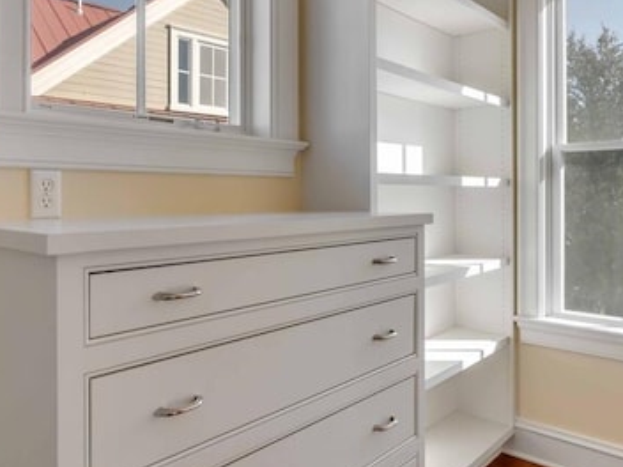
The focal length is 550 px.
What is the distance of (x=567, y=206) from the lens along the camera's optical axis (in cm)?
247

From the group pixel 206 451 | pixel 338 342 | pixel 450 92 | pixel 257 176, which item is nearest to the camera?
pixel 206 451

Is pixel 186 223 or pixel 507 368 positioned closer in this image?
pixel 186 223

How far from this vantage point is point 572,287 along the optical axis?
2476 millimetres

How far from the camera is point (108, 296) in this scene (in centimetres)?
91

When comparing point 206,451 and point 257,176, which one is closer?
point 206,451

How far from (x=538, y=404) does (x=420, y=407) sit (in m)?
1.16

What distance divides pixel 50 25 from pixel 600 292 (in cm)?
229

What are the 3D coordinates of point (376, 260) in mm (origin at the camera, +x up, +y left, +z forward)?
(-68, -170, 1460)

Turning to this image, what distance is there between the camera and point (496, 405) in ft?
8.61

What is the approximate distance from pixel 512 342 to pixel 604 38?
1.40 meters

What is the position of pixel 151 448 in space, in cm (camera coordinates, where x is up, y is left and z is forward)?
(-36, 27, 98)

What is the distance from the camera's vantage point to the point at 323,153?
1826 millimetres

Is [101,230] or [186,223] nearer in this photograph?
[101,230]

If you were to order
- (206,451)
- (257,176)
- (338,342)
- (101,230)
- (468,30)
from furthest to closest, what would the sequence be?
(468,30)
(257,176)
(338,342)
(206,451)
(101,230)

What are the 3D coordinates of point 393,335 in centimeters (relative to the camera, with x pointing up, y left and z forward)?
(-27, -22, 152)

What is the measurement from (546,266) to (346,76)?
4.48 ft

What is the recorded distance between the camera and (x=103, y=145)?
1345mm

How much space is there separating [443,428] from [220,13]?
2010 mm

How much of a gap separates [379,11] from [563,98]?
3.06 feet

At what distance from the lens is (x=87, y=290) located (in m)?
0.89

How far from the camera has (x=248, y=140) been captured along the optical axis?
1665mm

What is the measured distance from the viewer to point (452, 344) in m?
2.47
